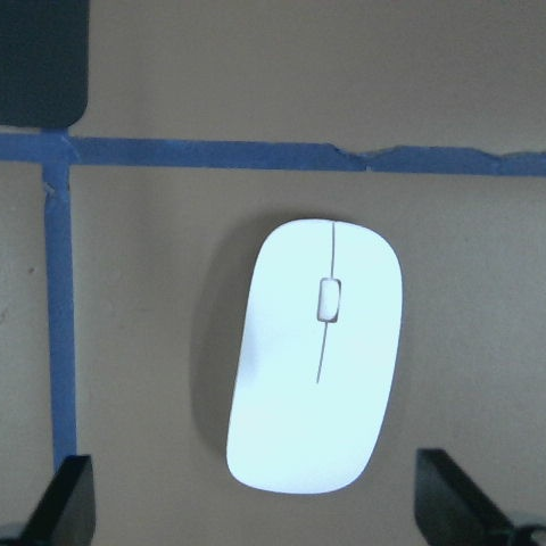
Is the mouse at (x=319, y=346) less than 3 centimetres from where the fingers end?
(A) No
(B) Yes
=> A
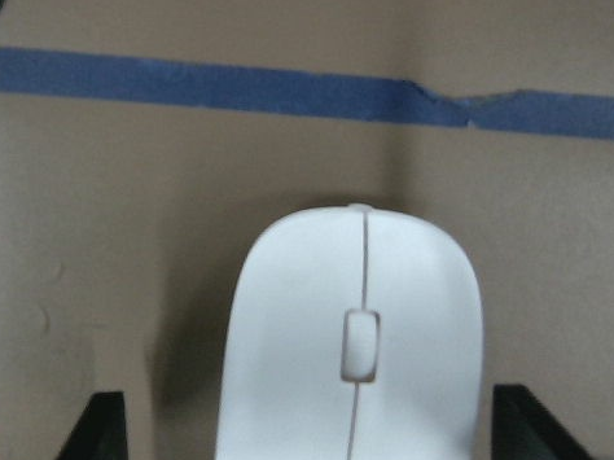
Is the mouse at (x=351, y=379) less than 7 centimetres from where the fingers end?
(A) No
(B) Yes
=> B
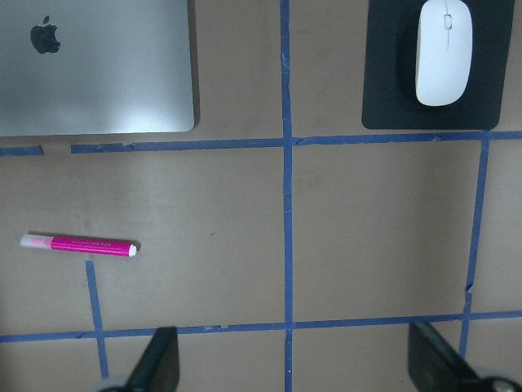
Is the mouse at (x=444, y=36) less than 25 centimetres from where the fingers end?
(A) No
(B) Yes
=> A
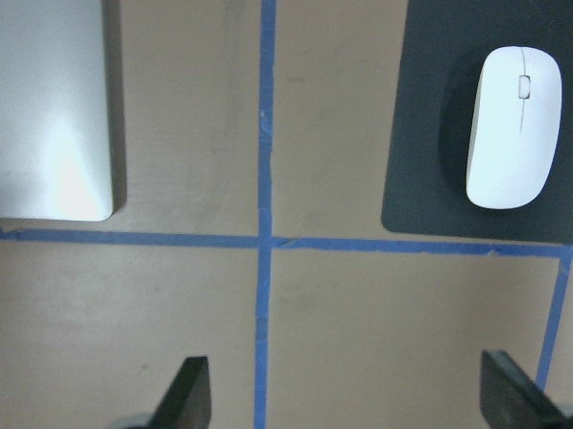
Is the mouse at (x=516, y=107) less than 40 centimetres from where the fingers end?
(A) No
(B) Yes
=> B
